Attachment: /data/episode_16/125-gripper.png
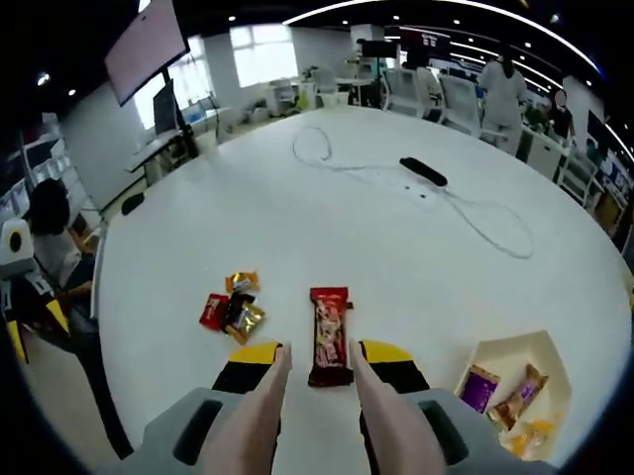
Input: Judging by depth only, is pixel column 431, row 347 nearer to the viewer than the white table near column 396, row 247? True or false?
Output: True
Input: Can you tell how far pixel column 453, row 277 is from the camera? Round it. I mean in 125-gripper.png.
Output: The distance between the camera and pixel column 453, row 277 comes out to 22 centimeters.
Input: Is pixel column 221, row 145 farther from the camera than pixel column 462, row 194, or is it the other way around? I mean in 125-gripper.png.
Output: From the camera's viewpoint, the farther of pixel column 221, row 145 and pixel column 462, row 194 is pixel column 221, row 145.
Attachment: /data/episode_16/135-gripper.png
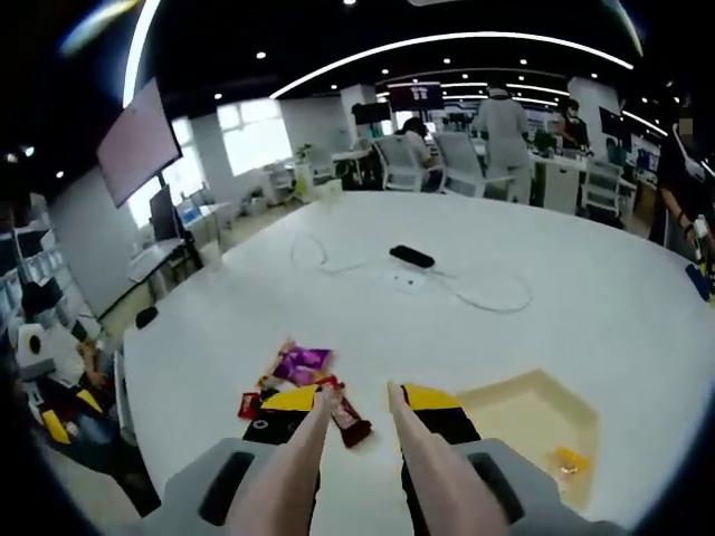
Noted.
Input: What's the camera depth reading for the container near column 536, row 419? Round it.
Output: The distance between the camera and the container near column 536, row 419 comes out to 18 centimeters.
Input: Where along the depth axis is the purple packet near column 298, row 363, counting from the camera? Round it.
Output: Measured from the camera, the purple packet near column 298, row 363 is 32 centimeters away.
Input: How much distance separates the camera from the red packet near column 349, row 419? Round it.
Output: In camera coordinates, the red packet near column 349, row 419 has a depth of 23 centimeters.
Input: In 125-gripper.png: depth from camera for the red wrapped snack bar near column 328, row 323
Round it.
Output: The estimated depth of the red wrapped snack bar near column 328, row 323 from the camera is 17 centimeters.
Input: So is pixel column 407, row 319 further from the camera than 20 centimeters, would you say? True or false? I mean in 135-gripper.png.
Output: True
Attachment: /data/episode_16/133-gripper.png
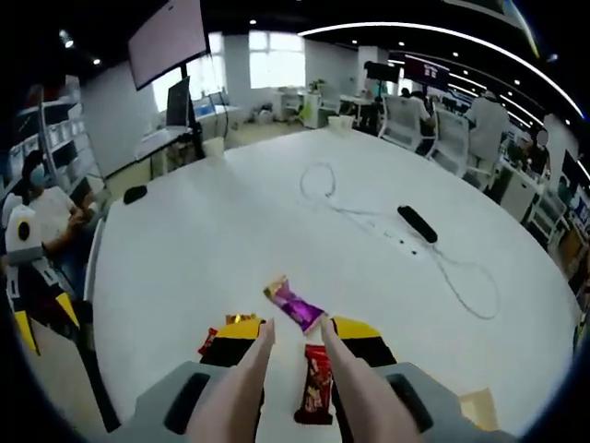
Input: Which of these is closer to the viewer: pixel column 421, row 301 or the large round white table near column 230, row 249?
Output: Looking at pixel column 421, row 301 and the large round white table near column 230, row 249, what sits nearer the lens is pixel column 421, row 301.
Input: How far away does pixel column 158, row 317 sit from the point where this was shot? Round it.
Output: From where the picture was taken, pixel column 158, row 317 is about 22 centimeters away.
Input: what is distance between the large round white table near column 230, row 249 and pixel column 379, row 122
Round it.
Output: Taking depth into account, the large round white table near column 230, row 249 and pixel column 379, row 122 are 415 centimeters apart.
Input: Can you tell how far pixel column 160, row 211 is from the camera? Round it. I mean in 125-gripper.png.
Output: Measured from the camera, pixel column 160, row 211 is 40 centimeters away.
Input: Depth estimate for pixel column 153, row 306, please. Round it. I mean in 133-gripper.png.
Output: Seen from the camera, pixel column 153, row 306 lies at a depth of 23 centimeters.
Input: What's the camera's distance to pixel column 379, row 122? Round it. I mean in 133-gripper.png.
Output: The photo places pixel column 379, row 122 at a depth of 334 centimeters.
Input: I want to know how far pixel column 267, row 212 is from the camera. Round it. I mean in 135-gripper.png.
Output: Looking through the camera, pixel column 267, row 212 is about 434 centimeters away.
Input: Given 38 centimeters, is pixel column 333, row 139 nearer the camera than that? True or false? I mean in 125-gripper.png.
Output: False
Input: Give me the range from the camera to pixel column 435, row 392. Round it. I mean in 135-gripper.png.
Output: The range from the camera to pixel column 435, row 392 is 9 centimeters.
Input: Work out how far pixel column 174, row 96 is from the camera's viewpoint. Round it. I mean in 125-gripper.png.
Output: The range from the camera to pixel column 174, row 96 is 51 centimeters.
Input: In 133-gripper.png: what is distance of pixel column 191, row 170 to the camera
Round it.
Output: Looking through the camera, pixel column 191, row 170 is about 59 centimeters away.
